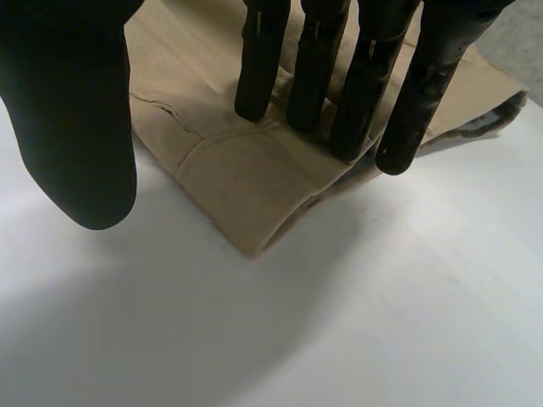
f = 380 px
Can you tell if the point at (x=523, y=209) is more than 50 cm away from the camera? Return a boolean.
false

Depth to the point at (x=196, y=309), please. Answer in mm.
128 mm

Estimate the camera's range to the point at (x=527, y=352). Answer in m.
0.169 m

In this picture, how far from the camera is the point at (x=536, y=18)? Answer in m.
0.562 m

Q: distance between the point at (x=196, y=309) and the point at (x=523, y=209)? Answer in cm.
24.5 cm

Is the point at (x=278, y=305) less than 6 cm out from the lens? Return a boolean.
false

